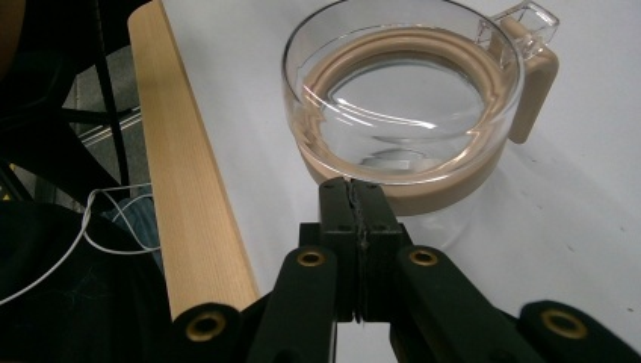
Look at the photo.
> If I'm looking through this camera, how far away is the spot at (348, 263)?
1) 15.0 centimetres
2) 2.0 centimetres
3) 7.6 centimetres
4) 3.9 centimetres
3
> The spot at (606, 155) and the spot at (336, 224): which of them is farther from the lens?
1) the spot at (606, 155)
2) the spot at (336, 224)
1
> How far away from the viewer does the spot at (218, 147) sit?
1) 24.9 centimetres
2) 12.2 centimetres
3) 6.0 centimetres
1
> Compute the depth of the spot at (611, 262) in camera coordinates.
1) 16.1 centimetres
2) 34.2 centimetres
1
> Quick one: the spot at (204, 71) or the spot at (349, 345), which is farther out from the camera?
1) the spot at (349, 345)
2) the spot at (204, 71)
2
